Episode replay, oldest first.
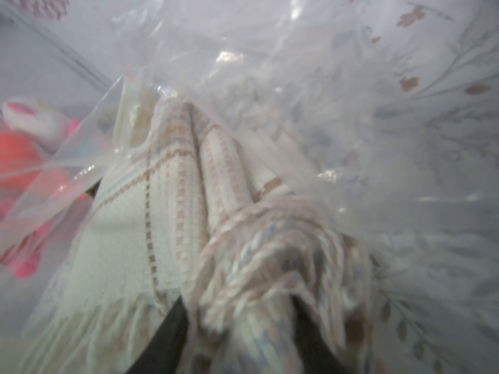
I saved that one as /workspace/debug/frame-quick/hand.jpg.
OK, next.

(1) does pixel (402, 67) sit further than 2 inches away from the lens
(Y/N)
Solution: Y
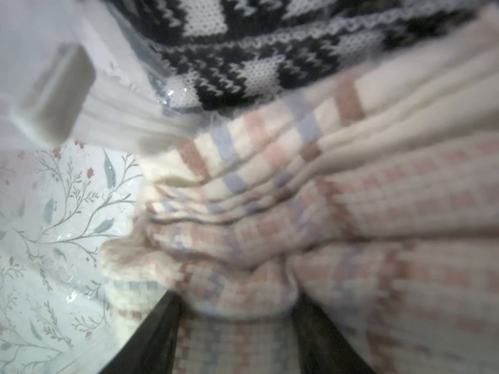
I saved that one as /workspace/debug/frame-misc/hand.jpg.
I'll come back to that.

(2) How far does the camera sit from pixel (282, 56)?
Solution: I'd estimate 3.9 inches.
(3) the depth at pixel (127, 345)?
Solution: Depth: 2.5 inches.
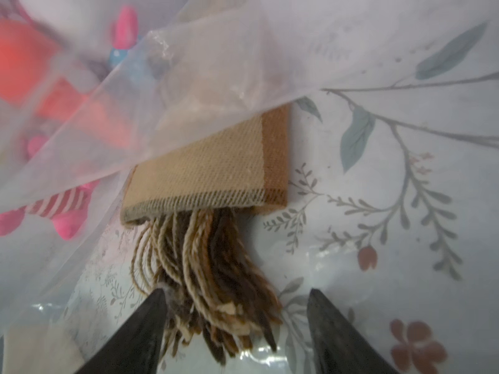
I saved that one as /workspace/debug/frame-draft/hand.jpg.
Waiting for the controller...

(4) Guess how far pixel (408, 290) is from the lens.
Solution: It's 3.6 inches away.
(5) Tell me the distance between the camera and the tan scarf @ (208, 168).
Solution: Roughly 5.0 inches.
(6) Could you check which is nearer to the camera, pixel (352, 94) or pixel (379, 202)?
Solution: Should be pixel (379, 202).
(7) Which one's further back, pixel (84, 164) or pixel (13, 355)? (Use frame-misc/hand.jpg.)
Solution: Pixel (13, 355) is deeper.
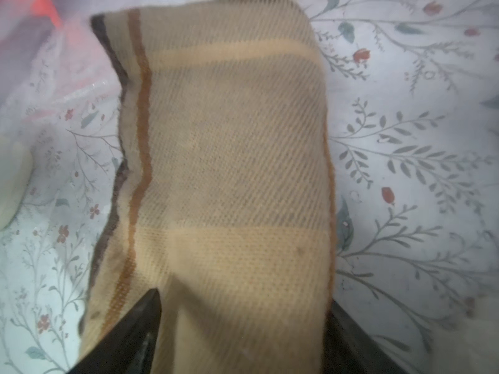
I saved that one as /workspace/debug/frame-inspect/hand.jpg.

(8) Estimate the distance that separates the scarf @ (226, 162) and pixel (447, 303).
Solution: That's roughly 5.1 inches.
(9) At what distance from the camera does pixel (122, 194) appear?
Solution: It's about 4.5 inches away.
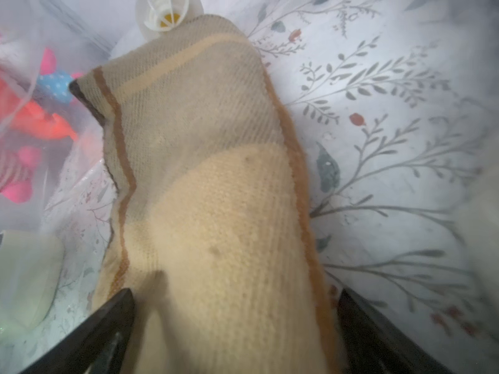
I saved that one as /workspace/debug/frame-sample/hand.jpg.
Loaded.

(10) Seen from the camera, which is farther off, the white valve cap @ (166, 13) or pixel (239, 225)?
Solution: The white valve cap @ (166, 13), by depth.
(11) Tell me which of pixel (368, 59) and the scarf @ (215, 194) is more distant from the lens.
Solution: Pixel (368, 59), by depth.
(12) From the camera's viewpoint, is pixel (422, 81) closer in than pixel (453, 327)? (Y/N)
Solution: N
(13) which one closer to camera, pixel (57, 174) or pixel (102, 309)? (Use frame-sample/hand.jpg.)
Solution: That's pixel (102, 309).
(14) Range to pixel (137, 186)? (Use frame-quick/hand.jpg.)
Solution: Around 5.8 inches.
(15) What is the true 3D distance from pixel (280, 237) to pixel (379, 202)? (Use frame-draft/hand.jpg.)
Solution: It's about 2.3 inches.
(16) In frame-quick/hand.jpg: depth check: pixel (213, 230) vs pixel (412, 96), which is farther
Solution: That would be pixel (412, 96).
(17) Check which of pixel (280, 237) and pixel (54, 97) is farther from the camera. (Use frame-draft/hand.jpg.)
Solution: The more distant is pixel (54, 97).
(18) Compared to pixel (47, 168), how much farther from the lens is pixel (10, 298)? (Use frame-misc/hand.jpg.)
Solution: Pixel (10, 298) is 1.5 inches farther back.
